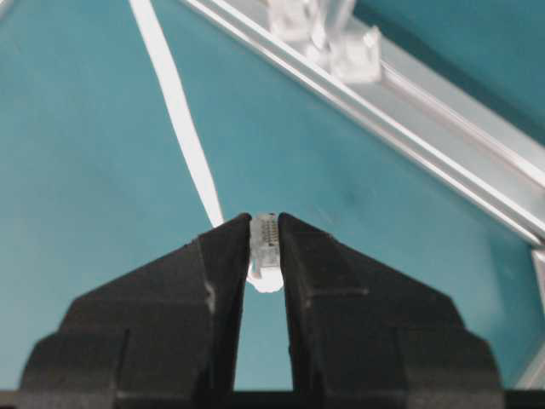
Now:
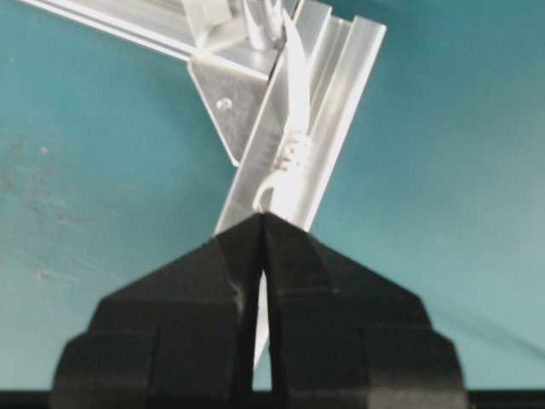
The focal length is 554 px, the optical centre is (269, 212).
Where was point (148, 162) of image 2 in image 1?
[457, 293]
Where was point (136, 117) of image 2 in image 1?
[456, 254]
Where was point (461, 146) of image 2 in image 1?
out of view
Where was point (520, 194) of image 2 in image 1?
out of view
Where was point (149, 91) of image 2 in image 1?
[472, 237]
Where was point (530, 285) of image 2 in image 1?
out of view
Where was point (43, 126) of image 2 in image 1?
[375, 241]
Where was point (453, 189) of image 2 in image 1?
out of view
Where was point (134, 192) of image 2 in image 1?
hidden
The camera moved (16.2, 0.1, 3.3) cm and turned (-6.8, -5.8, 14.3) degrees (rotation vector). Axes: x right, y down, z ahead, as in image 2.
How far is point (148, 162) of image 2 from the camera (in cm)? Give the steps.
Match in image 1: (457, 293)
Lens distortion: small
With the camera's turn undone = (457, 293) rotated by (6.8, 5.8, -14.3) degrees = (527, 172)
Disparity in x = 527 − 148 = 379 px
Pixels from centre = 527 − 269 = 258 px
Depth = (focal length × move right − pixels from centre × move ahead) ÷ disparity = (554 × 16.2 − 258 × 3.3) ÷ 379 = (8974.8 − 851.4) ÷ 379 = 8123.4 ÷ 379 = 21.4 cm
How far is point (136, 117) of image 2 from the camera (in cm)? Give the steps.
Match in image 1: (456, 254)
Lens distortion: small
With the camera's turn undone = (456, 254) rotated by (6.8, 5.8, -14.3) degrees = (518, 132)
Disparity in x = 518 − 136 = 382 px
Pixels from centre = 518 − 269 = 249 px
Depth = (focal length × move right − pixels from centre × move ahead) ÷ disparity = (554 × 16.2 − 249 × 3.3) ÷ 382 = (8974.8 − 821.7) ÷ 382 = 8153.1 ÷ 382 = 21.3 cm
